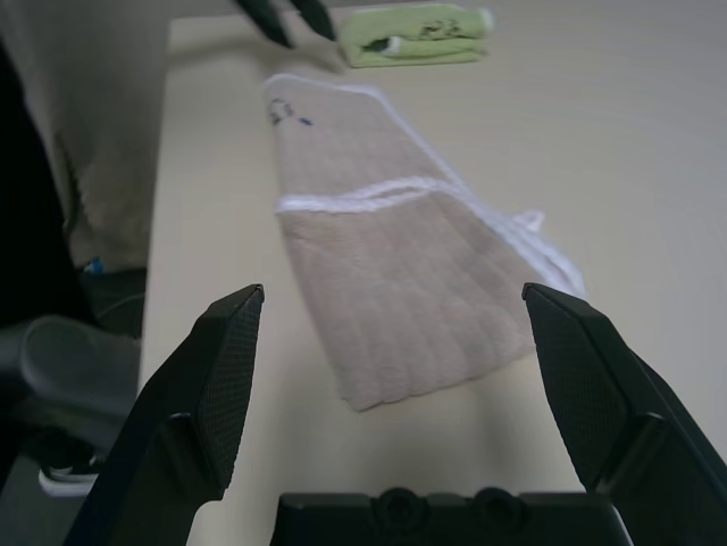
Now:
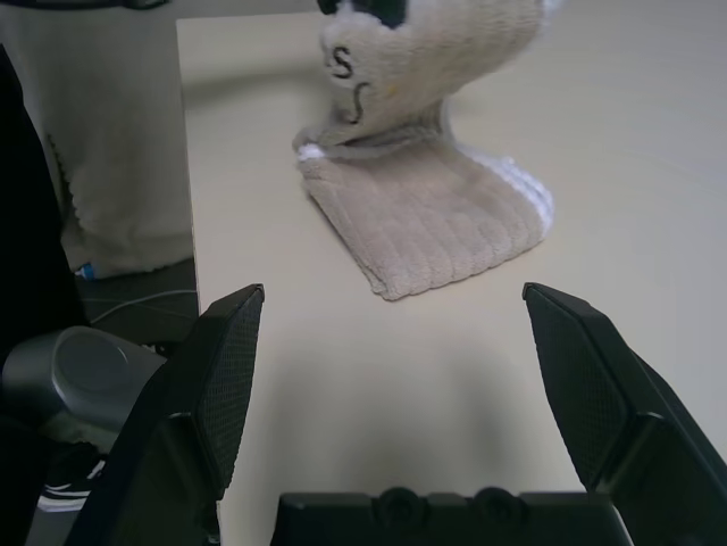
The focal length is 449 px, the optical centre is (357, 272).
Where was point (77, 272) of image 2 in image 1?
[86, 267]
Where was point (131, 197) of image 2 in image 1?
[137, 195]
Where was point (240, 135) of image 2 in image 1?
[212, 134]
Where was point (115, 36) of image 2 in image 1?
[120, 39]
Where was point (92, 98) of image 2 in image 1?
[99, 98]
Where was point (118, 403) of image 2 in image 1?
[86, 389]
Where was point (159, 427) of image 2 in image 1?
on the gripper
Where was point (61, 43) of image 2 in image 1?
[69, 46]
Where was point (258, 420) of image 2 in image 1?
hidden
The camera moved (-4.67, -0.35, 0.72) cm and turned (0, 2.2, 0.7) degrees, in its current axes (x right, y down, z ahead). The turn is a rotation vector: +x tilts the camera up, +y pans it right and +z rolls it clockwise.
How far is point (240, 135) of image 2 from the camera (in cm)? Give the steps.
Match in image 1: (212, 134)
Lens distortion: small
Corrected for the turn = (212, 134) rotated by (0, -2.2, -0.7) degrees = (191, 134)
Parallax in x = 191 − 240 = -49 px
Pixels from centre = 191 − 357 = -166 px
Depth = (focal length × move right − pixels from centre × move ahead) ÷ parallax = (449 × (-4.67) − (-166) × 0.72) ÷ (-49) = (-2096.83 − (-119.52)) ÷ (-49) = -1977.31 ÷ (-49) = 40.4 cm
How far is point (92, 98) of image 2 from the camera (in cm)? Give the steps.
Match in image 1: (99, 98)
Lens distortion: small
Corrected for the turn = (99, 98) rotated by (0, -2.2, -0.7) degrees = (73, 97)
Parallax in x = 73 − 92 = -19 px
Pixels from centre = 73 − 357 = -284 px
Depth = (focal length × move right − pixels from centre × move ahead) ÷ parallax = (449 × (-4.67) − (-284) × 0.72) ÷ (-19) = (-2096.83 − (-204.48)) ÷ (-19) = -1892.35 ÷ (-19) = 99.6 cm
